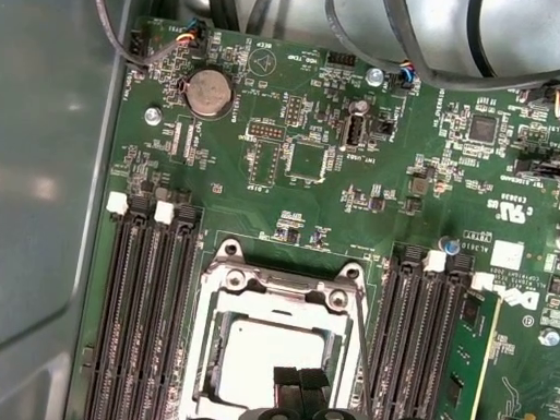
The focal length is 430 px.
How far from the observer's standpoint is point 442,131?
0.193m

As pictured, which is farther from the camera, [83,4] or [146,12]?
[146,12]

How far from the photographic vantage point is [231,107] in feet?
0.632

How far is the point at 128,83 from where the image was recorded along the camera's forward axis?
0.193 meters

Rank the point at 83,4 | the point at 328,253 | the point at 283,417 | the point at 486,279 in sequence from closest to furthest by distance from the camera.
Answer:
the point at 283,417
the point at 83,4
the point at 486,279
the point at 328,253

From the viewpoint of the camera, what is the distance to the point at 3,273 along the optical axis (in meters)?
0.136

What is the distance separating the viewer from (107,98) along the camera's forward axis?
0.610ft

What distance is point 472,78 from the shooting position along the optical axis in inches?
7.26

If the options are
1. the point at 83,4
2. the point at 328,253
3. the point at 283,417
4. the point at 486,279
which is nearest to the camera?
the point at 283,417

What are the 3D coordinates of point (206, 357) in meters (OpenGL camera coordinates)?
(-0.033, -0.066, -0.192)

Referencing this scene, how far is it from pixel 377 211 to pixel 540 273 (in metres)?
0.079

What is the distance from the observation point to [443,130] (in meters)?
0.193

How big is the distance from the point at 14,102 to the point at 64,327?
0.348 feet

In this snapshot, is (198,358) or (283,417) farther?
(198,358)

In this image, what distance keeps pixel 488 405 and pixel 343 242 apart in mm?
100

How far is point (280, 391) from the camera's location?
129mm

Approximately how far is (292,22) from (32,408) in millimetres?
210

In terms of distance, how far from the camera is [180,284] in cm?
19.3

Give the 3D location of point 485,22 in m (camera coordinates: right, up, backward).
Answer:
(0.097, 0.088, -0.203)

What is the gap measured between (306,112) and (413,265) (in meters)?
0.080

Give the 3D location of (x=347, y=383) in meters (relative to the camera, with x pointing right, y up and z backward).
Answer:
(0.031, -0.079, -0.197)

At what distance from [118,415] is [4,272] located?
0.099 m

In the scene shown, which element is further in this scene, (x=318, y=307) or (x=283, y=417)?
(x=318, y=307)
